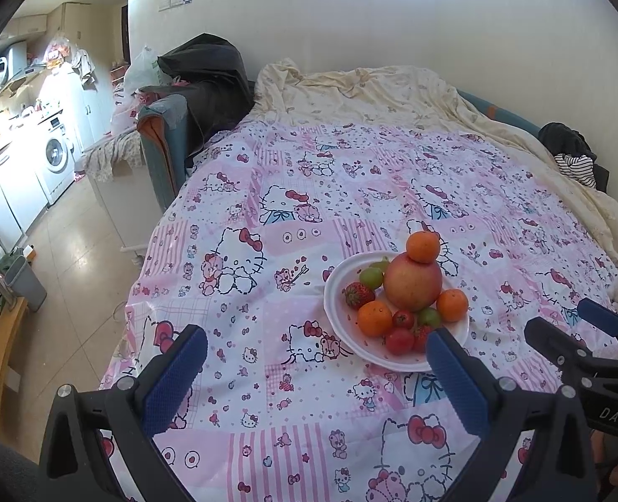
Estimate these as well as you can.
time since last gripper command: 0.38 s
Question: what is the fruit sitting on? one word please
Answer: plate

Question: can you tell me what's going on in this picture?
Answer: a plate of fruit sits on a bed with a pink hello kitty sheet, with black and blue robot grippers reaching in from the bottom and right and a washing machine in the room behind.

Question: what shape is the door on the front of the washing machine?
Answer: round

Question: The spot at (306,222) is how far from the camera? (in inches) Number only.
Answer: 16.6

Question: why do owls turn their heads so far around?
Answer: their eyes can't move much in their sockets, so they turn their heads to look around.

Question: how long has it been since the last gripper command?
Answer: 0.38 s

